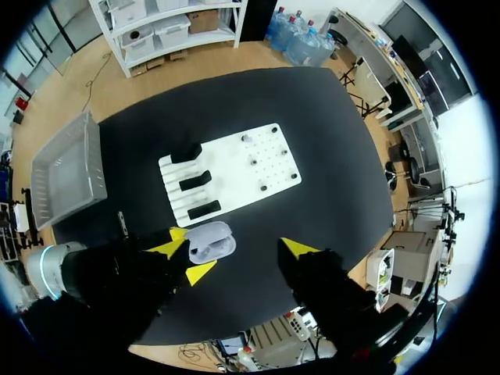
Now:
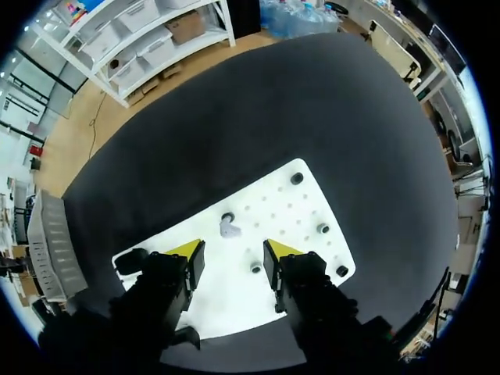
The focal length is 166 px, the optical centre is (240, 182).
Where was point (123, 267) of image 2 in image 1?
[178, 158]
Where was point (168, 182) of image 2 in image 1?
[212, 120]
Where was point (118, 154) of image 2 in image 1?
[176, 100]
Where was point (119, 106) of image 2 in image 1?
[119, 74]
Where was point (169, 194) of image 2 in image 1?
[212, 126]
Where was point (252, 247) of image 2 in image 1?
[252, 154]
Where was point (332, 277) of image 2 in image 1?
[288, 179]
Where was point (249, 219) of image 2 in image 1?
[251, 142]
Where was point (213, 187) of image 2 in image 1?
[236, 126]
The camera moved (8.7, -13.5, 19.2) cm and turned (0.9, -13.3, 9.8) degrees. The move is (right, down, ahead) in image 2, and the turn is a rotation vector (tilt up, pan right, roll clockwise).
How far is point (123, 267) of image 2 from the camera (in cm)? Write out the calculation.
Match in image 1: (178, 158)
Lens distortion: too large to triangulate
Depth by eye: about 14.7 cm
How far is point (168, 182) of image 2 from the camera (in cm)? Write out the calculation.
Match in image 1: (212, 120)
Lens distortion: small
With the camera's turn undone = (212, 120) rotated by (-0.9, 13.3, -9.8) degrees = (241, 126)
Shift in x = 241 - 168 = 73 px
Pixels from centre = 241 - 240 = 1 px
Depth = (focal length * move right - pixels from centre * move ahead) / shift = (166 * 8.7 - 1 * 19.2) / 73 = (1444.2 - 19.2) / 73 = 1425 / 73 = 19.5 cm
